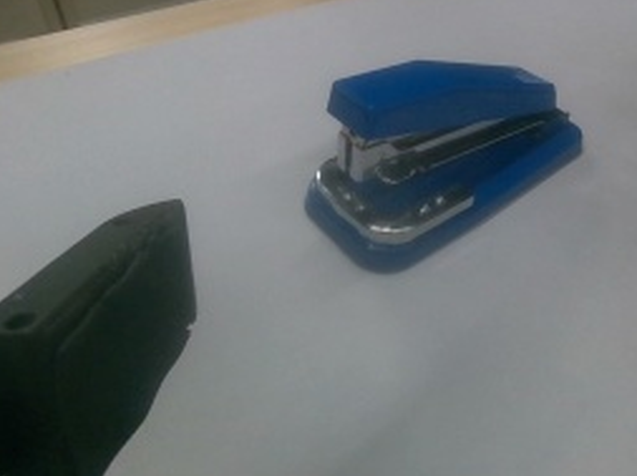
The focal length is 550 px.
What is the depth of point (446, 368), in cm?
17.2
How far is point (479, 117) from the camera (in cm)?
21.5
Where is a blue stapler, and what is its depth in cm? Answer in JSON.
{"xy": [456, 132], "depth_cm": 22.0}
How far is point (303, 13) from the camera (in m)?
0.376
